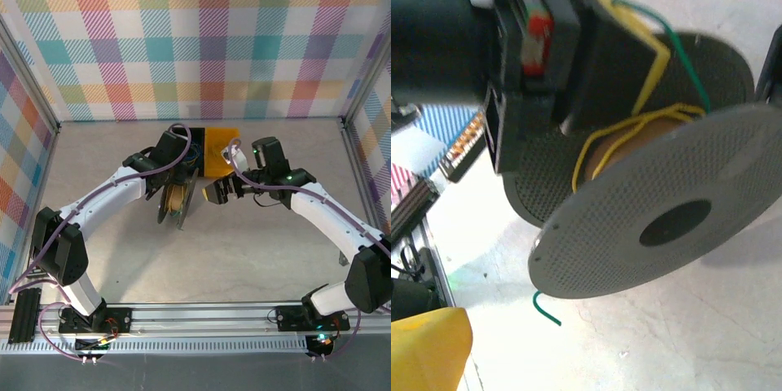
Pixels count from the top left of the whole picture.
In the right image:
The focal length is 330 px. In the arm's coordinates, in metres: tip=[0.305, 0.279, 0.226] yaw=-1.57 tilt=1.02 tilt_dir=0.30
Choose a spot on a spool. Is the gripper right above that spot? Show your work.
Spool: at (615, 150)
Spot straight below the gripper: (746, 356)
Offset right in the image ≈ -0.037 m
Offset up in the image ≈ 0.112 m
Image right, in the arm's axes = (cos(yaw), sin(yaw)) = (cos(-1.57), sin(-1.57)) = (0.001, -1.000)
Image up, in the arm's axes = (-sin(yaw), cos(yaw)) = (1.000, 0.001)
Move = offset right * image right + offset up * image up = -0.037 * (0.001, -1.000) + 0.112 * (1.000, 0.001) = (0.112, 0.037) m
Target = tip + move = (0.305, 0.279) + (0.112, 0.037) = (0.417, 0.316) m
Length of the move = sqrt(0.112^2 + 0.037^2) = 0.118 m
Lined up (within 0.02 m)? 0.118 >= 0.02, so no
